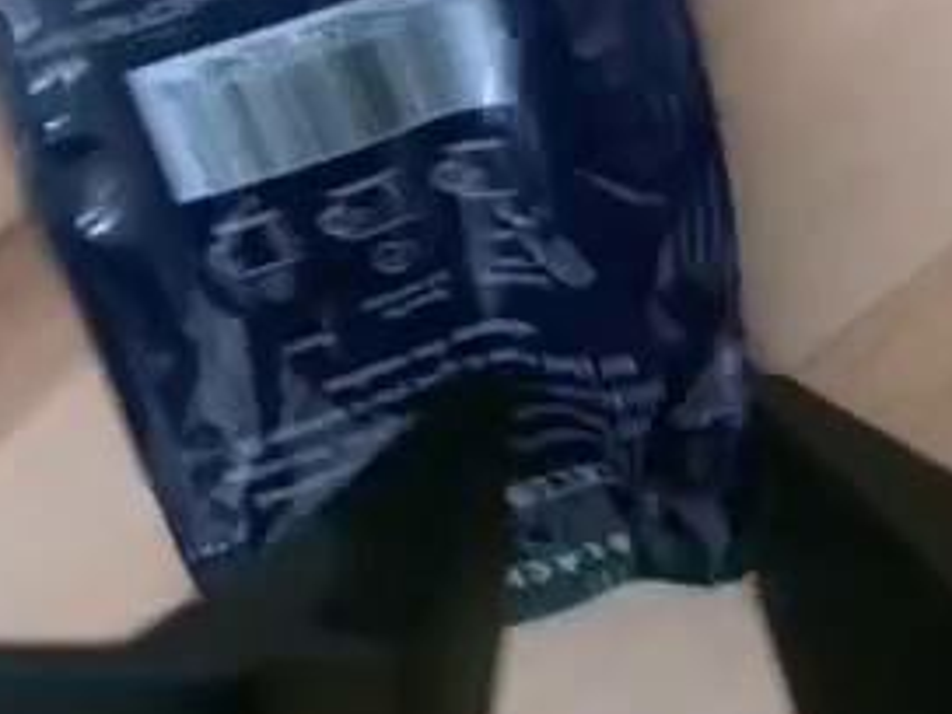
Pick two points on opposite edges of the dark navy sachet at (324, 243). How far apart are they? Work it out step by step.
Actual size: about 5.4 cm
Opposite edges: (75, 295), (723, 162)
Apparent size = sqrt((723 - 75)^2 + (295 - 162)^2) = 662 px
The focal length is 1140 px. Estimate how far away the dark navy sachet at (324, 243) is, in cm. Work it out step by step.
Distance = focal length * actual size / apparent size = 1140 * 5.4 / 662 = 9.3 cm
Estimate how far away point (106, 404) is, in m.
0.107
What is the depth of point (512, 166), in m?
0.089
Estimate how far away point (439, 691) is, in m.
0.072
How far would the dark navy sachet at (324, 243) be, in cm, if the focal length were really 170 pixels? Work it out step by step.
Distance = focal length * actual size / apparent size = 170 * 5.4 / 662 = 1.4 cm
